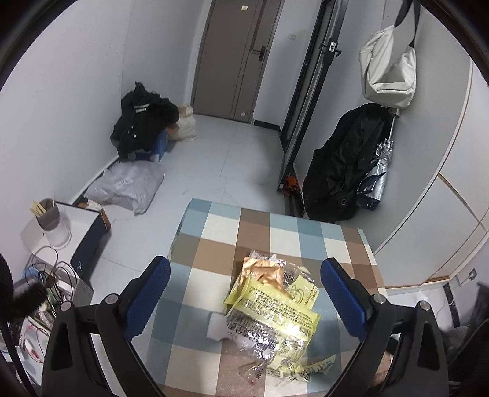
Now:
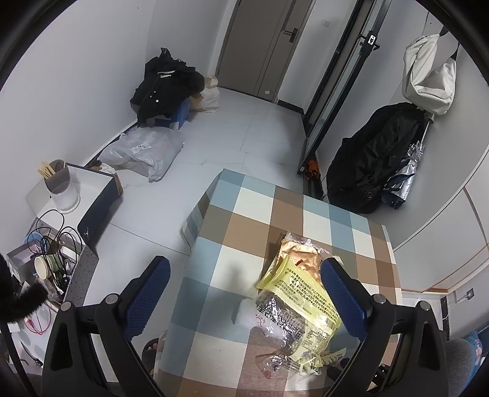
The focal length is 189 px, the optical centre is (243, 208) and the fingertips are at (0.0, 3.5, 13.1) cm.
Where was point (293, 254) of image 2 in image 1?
[255, 269]
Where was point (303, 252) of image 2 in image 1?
[265, 267]
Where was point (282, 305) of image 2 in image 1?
[250, 321]
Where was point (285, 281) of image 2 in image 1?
[250, 298]
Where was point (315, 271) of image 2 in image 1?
[279, 283]
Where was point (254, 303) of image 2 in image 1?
[224, 320]
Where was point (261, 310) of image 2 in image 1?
[231, 328]
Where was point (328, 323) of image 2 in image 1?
[302, 331]
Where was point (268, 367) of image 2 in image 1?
[251, 375]
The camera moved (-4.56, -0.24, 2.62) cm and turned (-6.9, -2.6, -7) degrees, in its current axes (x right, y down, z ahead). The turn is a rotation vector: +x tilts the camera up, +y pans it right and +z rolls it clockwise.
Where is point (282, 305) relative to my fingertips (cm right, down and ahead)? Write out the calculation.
In image 1: (250, 321)
Lens distortion: too large to triangulate
Depth ≈ 19.0 cm
Right of the camera ≈ 4.3 cm
Down from the camera ≈ 11.0 cm
Offset = (right, down, depth) − fingertips = (4.3, 11.0, 19.0) − (0.0, 3.5, 13.1) = (4.3, 7.5, 5.9) cm
Is that point where the fingertips would close? no
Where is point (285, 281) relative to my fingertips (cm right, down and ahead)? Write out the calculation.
In image 1: (250, 298)
Lens distortion: too large to triangulate
Depth ≈ 20.3 cm
Right of the camera ≈ 4.8 cm
Down from the camera ≈ 8.4 cm
Offset = (right, down, depth) − fingertips = (4.8, 8.4, 20.3) − (0.0, 3.5, 13.1) = (4.8, 4.9, 7.2) cm
Is that point where the fingertips would close? no
